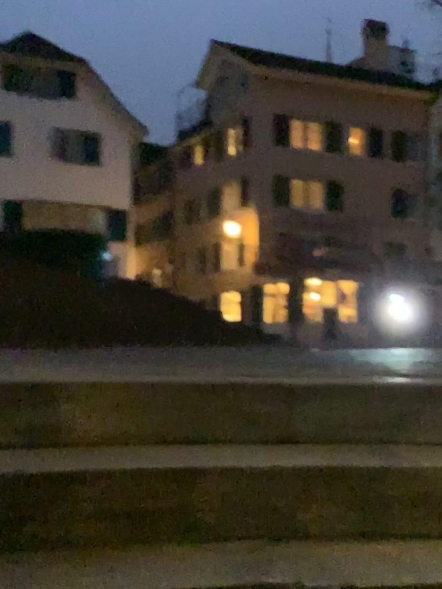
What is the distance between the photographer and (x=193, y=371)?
2.24m

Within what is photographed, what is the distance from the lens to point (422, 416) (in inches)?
90.0

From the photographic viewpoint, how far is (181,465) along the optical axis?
183 cm

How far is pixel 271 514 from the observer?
73.5 inches

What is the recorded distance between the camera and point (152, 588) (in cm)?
151

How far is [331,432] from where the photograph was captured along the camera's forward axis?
87.7 inches

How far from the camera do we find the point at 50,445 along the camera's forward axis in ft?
6.46

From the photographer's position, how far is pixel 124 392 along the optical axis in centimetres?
216
